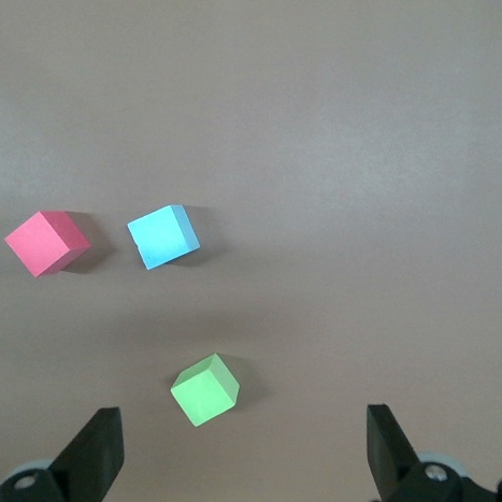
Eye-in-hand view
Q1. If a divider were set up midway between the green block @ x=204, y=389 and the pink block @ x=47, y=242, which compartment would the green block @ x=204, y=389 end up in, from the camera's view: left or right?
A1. right

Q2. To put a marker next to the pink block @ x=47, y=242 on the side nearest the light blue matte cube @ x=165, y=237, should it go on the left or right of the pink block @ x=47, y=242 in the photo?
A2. right

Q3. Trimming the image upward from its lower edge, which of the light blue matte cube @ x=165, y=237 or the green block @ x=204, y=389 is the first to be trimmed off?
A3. the green block

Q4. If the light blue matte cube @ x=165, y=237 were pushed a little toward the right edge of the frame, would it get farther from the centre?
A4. no

